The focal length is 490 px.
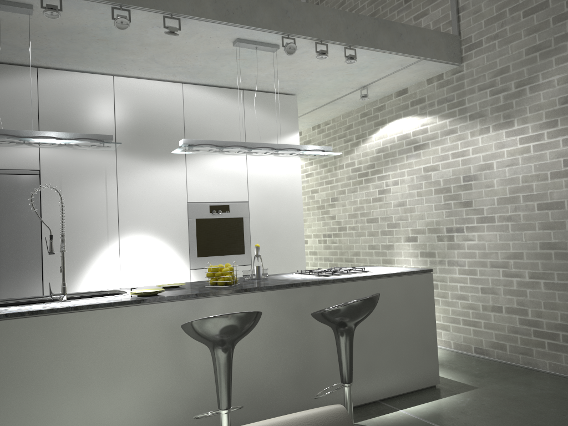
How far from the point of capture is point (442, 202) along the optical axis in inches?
211

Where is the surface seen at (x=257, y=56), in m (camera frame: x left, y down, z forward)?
(0.25, -1.46, 4.59)

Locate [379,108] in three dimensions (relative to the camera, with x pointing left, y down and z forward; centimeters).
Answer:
(-121, -132, 624)

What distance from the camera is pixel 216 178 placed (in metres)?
5.30

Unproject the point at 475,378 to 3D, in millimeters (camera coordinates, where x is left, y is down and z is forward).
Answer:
(-1666, 1439, 4276)

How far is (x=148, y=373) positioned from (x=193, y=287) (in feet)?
2.52

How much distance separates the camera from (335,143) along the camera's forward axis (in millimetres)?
7093

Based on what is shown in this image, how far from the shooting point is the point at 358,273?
4026 mm

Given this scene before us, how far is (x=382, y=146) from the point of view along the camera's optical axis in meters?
6.20

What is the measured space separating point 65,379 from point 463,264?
3.92 m

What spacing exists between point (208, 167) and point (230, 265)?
6.32ft

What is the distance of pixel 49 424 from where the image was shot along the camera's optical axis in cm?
271

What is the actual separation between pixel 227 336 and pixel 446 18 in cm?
431

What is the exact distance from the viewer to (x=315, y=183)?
758cm

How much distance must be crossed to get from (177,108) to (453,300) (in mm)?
3561

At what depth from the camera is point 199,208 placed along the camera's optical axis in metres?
5.19

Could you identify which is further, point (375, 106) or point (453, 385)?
point (375, 106)

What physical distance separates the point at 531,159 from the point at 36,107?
4.52m

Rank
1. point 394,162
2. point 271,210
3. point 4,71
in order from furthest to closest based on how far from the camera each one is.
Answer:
point 394,162
point 271,210
point 4,71

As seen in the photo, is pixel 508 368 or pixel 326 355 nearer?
pixel 326 355

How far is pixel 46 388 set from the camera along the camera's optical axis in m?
2.71

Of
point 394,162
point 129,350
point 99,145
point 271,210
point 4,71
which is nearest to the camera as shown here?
point 129,350

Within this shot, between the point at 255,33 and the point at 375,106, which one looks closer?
the point at 255,33
